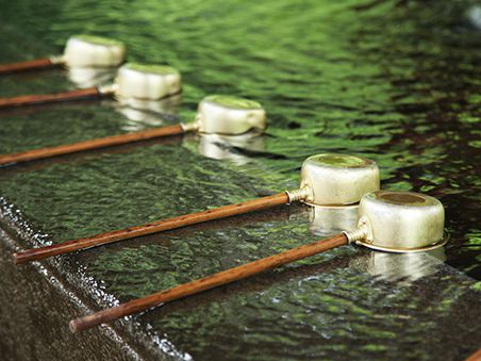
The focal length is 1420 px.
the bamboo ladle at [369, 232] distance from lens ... 1430 millimetres.
